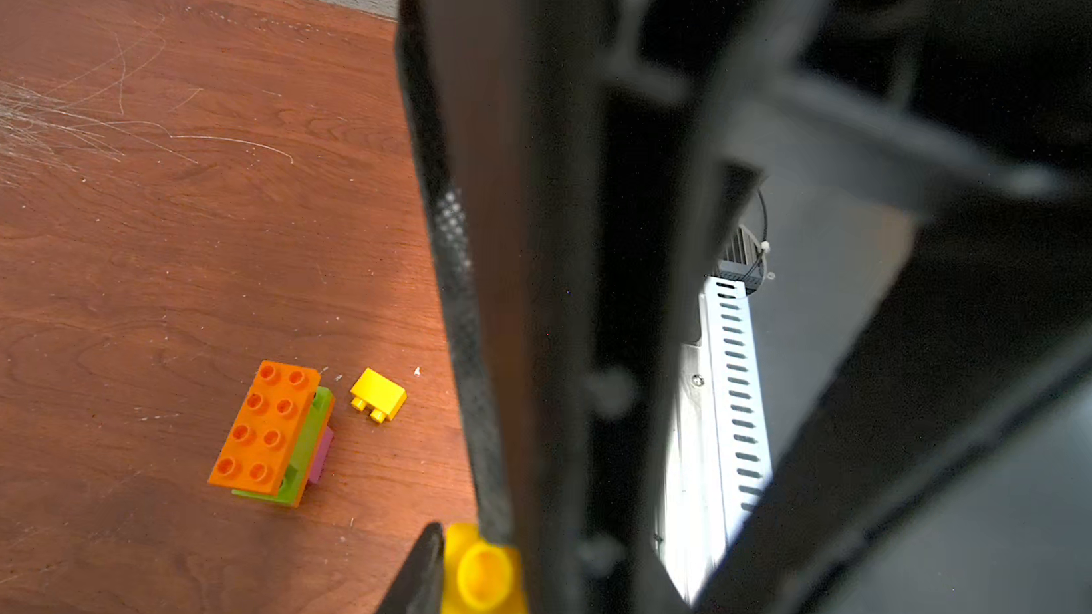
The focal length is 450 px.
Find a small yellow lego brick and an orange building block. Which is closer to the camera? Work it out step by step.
Small yellow lego brick: at (485, 603), depth: about 8.3 cm
Orange building block: at (255, 456), depth: about 23.3 cm
Compare the depths: 8.3 < 23.3
Answer: small yellow lego brick
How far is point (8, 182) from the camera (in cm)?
37.2
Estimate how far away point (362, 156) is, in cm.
43.5
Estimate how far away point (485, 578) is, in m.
0.084
